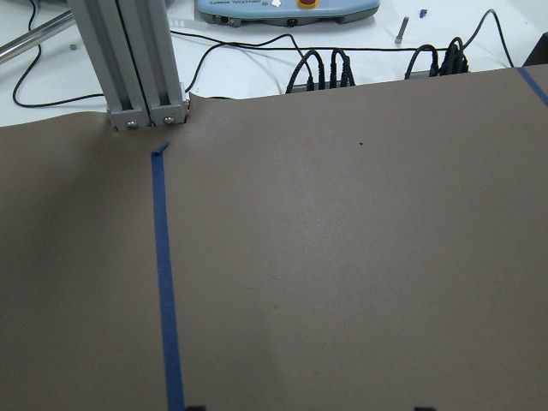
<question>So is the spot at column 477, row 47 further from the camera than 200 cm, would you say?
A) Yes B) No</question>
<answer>B</answer>
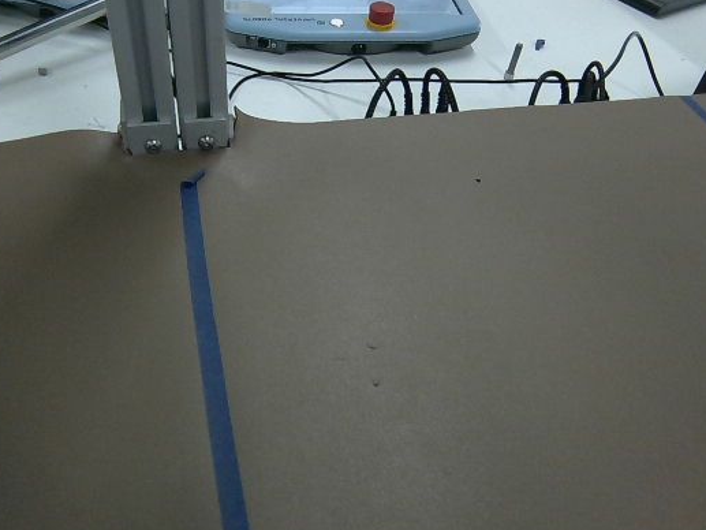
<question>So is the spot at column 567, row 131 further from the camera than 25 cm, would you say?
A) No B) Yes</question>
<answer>B</answer>
